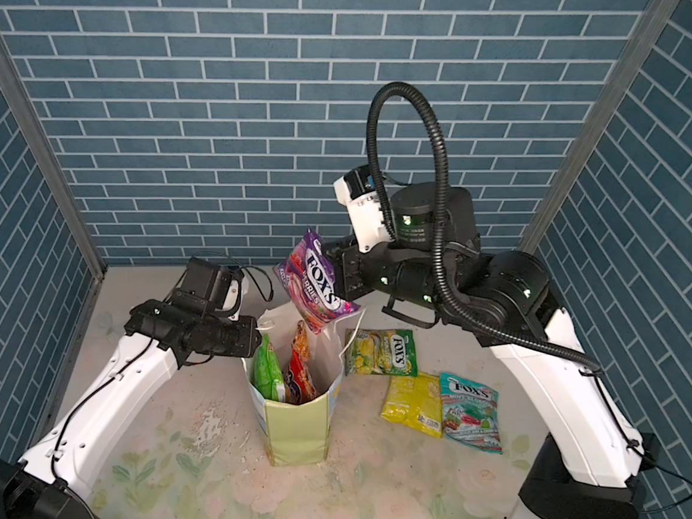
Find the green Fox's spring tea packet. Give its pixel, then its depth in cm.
(381, 352), 101.1 cm
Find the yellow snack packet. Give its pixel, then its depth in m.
(416, 401), 0.943 m
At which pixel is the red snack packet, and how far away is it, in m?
(297, 384), 0.854 m
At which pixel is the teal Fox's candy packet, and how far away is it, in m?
(471, 410), 0.908 m
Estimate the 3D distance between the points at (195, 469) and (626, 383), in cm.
87.6
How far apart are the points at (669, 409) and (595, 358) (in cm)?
19.6
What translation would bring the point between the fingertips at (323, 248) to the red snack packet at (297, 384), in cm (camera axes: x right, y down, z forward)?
-3.3, 23.1, 25.3
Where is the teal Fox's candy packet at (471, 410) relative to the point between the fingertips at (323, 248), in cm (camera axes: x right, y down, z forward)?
32.8, 29.6, 30.7
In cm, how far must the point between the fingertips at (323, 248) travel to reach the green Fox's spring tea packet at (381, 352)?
47.7
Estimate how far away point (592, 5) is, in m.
0.777
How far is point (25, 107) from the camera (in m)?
0.897
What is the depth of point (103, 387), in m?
0.472
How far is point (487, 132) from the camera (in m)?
0.971
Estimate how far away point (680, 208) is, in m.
0.749
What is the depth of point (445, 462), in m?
0.894
